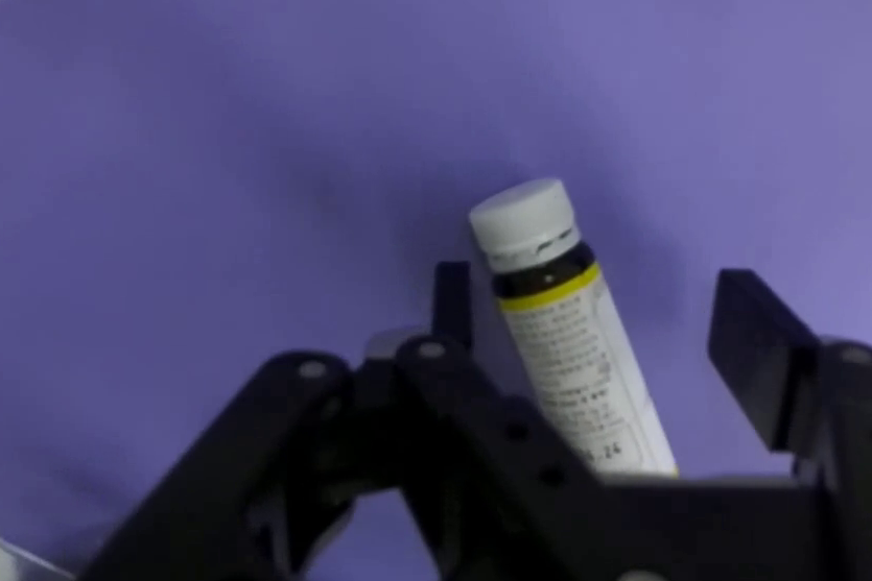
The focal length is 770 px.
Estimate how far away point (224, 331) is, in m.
0.188
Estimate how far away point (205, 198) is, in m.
0.182
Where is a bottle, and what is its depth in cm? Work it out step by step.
Position in the image: (585, 366)
Endpoints: (522, 360), (621, 321)
Size in pixels = √((621 - 522)² + (360 - 321)²) = 106 px
Real size ≈ 2.3 cm
Distance = focal length · real size / size in pixels = 770 · 2.3 / 106 = 16.7 cm
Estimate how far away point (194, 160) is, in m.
0.180
